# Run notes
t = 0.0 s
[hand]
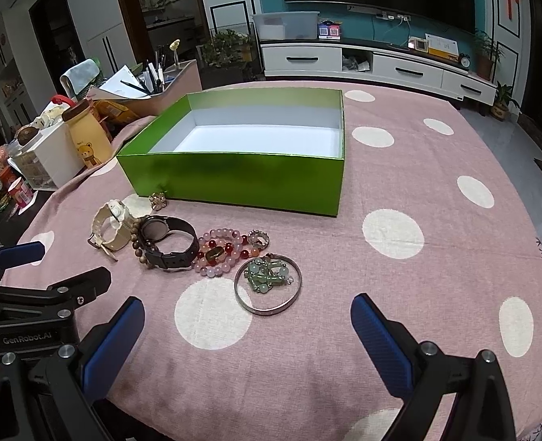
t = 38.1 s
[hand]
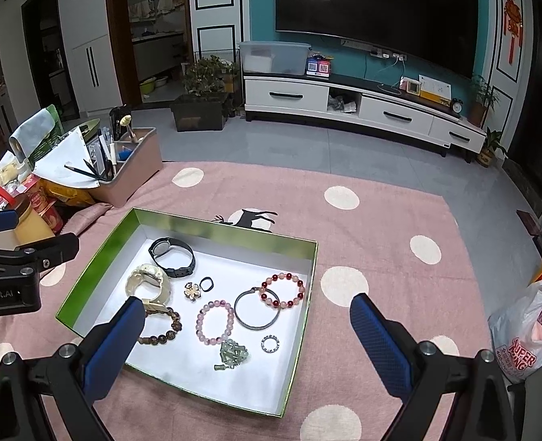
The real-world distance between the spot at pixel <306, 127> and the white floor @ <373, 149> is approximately 52.3 cm.
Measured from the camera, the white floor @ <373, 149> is 158.9 cm away.
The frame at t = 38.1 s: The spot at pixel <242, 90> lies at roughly 178.4 cm from the camera.
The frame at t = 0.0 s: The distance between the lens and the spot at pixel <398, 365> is 6.5 cm.
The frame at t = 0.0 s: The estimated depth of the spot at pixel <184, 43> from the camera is 283.6 cm.
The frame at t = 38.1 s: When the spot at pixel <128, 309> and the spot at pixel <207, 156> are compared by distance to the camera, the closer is the spot at pixel <128, 309>.
